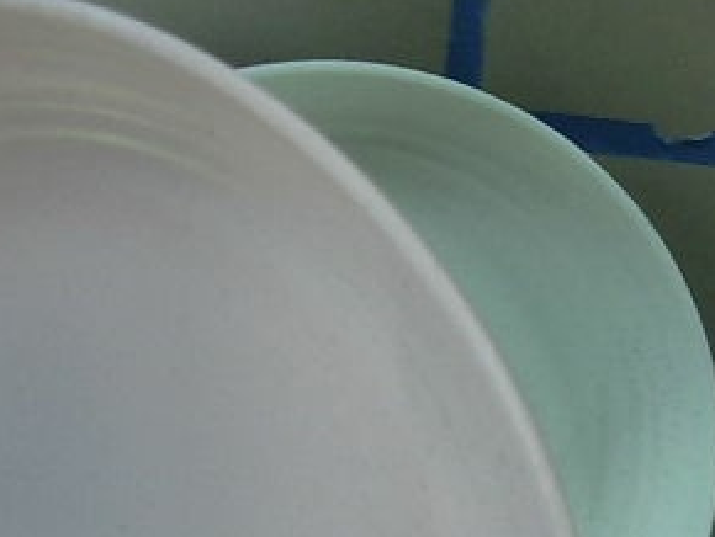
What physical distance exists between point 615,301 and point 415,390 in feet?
0.443

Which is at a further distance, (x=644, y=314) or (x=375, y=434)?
(x=644, y=314)

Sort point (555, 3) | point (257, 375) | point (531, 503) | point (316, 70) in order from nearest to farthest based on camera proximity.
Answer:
point (531, 503), point (257, 375), point (316, 70), point (555, 3)

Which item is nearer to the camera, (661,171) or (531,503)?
(531,503)

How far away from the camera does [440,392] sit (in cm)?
17.4

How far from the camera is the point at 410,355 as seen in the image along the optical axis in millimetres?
176

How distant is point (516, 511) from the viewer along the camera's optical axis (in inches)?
6.67

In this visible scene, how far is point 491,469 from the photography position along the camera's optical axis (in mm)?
171

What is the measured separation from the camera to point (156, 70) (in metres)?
0.178

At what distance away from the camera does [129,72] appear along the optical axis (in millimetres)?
183

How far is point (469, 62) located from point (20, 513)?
0.168 m

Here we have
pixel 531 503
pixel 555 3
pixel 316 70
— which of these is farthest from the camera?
pixel 555 3

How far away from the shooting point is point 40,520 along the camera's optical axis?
0.212 m

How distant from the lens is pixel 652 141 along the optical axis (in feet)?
1.024

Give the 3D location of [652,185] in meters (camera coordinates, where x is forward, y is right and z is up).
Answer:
(0.313, 0.082, 0.023)

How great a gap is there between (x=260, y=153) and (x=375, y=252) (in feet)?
0.077

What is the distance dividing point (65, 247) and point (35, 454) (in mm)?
38

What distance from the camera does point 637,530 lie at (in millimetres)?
301

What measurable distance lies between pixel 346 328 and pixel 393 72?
0.116m

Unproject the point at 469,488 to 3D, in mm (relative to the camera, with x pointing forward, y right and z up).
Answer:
(175, 17, -34)

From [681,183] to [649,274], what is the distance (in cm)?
3.7

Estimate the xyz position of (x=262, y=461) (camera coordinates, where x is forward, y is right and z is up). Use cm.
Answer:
(19.4, -1.6, -3.2)

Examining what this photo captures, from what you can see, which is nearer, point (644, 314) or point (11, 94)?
point (11, 94)
